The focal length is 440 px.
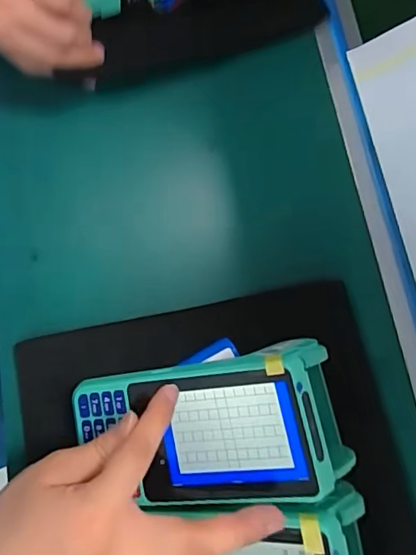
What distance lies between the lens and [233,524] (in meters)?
0.274

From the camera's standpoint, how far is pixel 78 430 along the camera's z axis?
31.2cm

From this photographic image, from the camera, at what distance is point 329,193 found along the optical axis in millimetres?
418

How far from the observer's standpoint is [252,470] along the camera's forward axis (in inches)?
12.13

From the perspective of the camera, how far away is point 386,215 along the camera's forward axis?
445 mm

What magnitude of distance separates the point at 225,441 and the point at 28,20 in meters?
0.292

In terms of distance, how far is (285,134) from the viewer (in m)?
0.392

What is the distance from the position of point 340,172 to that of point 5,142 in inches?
11.52

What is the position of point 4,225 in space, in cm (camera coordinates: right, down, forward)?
(-17.2, -4.5, 34.4)

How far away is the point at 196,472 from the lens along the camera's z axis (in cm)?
31.1

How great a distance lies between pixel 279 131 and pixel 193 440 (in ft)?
0.820

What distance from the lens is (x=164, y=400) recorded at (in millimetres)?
296

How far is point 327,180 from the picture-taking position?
414mm

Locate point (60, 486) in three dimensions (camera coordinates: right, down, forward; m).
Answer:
(-0.086, 0.109, 0.265)

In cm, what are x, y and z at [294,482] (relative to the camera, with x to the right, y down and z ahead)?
(4.1, 10.7, 30.7)
